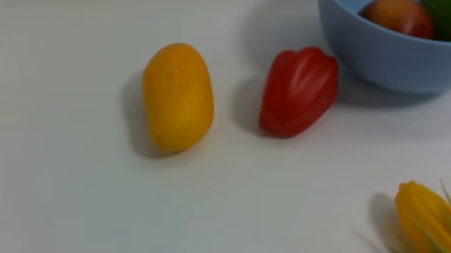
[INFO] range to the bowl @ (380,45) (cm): 40.7
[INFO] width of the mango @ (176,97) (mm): 53
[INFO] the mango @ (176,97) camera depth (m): 0.395
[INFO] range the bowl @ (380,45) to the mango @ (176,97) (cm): 16.0
